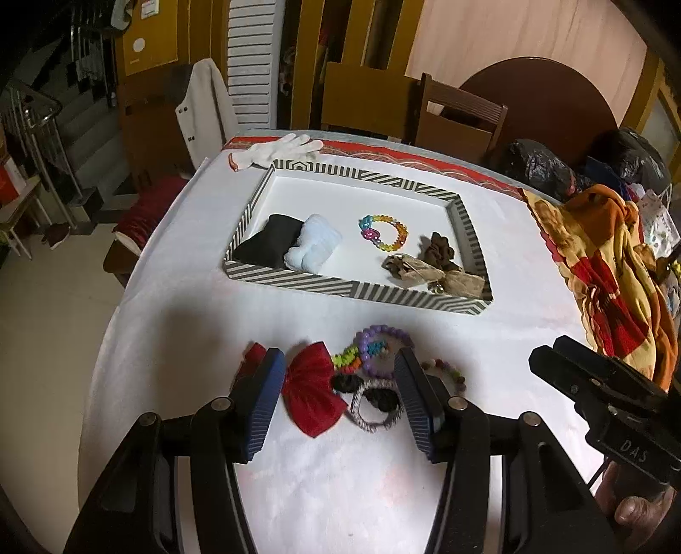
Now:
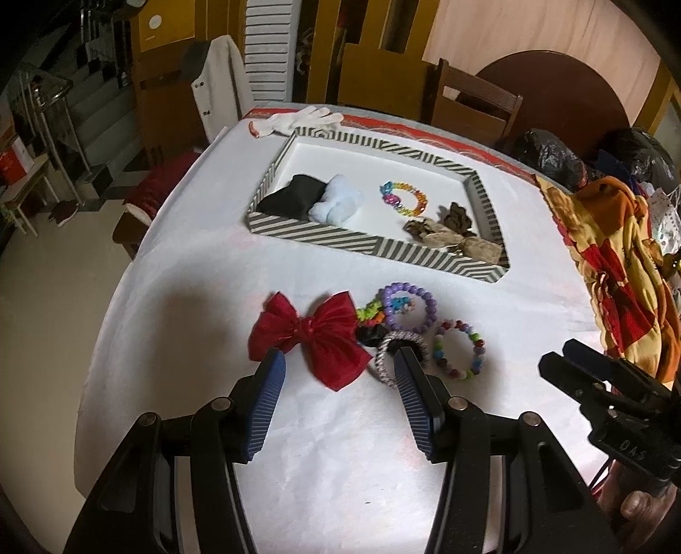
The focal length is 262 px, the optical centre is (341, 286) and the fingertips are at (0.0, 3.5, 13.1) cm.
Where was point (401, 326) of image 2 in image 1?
[377, 371]
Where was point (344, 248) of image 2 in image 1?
[322, 292]
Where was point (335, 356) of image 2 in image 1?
[312, 405]
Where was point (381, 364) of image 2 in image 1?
[357, 412]
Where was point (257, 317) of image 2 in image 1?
[238, 366]
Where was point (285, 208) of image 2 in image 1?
[259, 257]
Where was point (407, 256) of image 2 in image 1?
[384, 297]
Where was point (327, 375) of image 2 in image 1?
[305, 422]
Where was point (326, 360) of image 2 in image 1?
[304, 408]
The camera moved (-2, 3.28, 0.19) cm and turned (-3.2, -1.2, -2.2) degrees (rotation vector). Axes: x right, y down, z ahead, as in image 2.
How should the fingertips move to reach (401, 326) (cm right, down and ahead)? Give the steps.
In image 1: (377, 371)
Lens distortion: too large to triangulate
Depth by eye ≈ 25.8 cm
Right of the camera = (x − centre x) × depth / focal length = (401 − 341) × 25.8 / 262 = 5.9 cm
Down from the camera = (y − centre y) × depth / focal length = (326 − 286) × 25.8 / 262 = 3.9 cm
From the fingertips = (right, down, depth) − fingertips = (5.9, 3.9, 25.8) − (0.0, 3.5, 13.1) = (5.9, 0.4, 12.7) cm
Is that point where the fingertips would close? no
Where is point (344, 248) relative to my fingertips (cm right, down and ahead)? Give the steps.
In image 1: (322, 292)
Lens distortion: small
Corrected for the turn = (322, 292) rotated by (3.2, 1.2, 2.2) degrees = (328, 277)
Disparity in y = 277 − 248 = 29 px
Pixels from centre = 277 − 286 = -9 px
Depth = (focal length × move down − pixels from centre × move ahead) / disparity = (262 × 3.28 − (-9) × 0.19) / 29 = (859.36 − (-1.71)) / 29 = 861.07 / 29 = 29.7 cm
Right of the camera = (x − centre x) × depth / focal length = (344 − 341) × 29.7 / 262 = 0.3 cm
Down from the camera = (y − centre y) × depth / focal length = (248 − 286) × 29.7 / 262 = -4.3 cm
From the fingertips = (right, down, depth) − fingertips = (0.3, -4.3, 29.7) − (0.0, 3.5, 13.1) = (0.3, -7.8, 16.6) cm
Is that point where the fingertips would close? no
